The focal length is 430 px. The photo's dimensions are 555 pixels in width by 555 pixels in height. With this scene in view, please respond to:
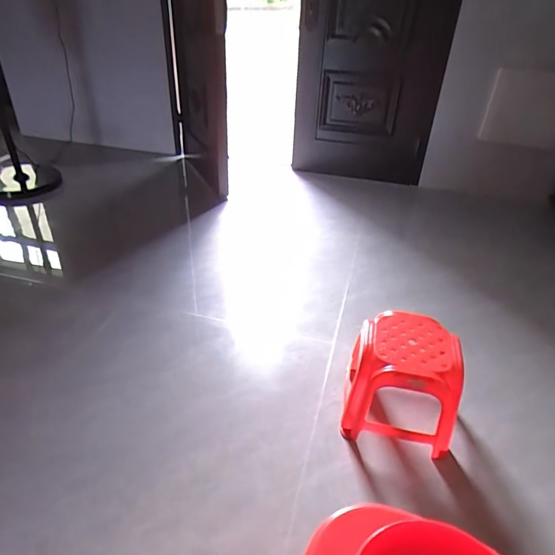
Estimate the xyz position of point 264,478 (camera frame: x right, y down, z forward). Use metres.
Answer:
(-0.032, 0.507, 1.085)

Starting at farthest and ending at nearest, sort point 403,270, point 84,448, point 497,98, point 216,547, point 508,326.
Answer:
1. point 497,98
2. point 403,270
3. point 508,326
4. point 84,448
5. point 216,547

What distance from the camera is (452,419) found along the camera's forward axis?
1.099 metres

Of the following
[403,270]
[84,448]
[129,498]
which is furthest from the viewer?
[403,270]

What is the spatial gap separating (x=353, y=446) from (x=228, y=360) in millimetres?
489

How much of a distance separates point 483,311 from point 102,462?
1.516m

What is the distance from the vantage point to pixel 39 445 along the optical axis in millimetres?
1159

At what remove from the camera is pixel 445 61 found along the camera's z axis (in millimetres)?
2231

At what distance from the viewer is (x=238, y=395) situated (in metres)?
1.316

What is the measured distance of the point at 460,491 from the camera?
42.93 inches

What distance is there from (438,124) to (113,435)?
7.565ft

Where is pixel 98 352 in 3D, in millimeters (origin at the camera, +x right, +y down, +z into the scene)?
(-618, 260, 1485)

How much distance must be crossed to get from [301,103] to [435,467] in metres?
2.067

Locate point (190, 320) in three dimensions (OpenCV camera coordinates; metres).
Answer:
(-0.323, 0.161, 1.597)

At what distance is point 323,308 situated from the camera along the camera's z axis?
1747mm

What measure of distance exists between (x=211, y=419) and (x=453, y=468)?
0.658m

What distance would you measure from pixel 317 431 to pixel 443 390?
363 mm

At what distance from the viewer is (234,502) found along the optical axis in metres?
1.031

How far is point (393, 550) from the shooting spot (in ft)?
1.431

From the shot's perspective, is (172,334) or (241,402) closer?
(241,402)

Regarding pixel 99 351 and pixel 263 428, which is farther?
pixel 99 351

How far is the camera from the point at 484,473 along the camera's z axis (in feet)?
3.700

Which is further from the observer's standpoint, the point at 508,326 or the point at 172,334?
the point at 508,326
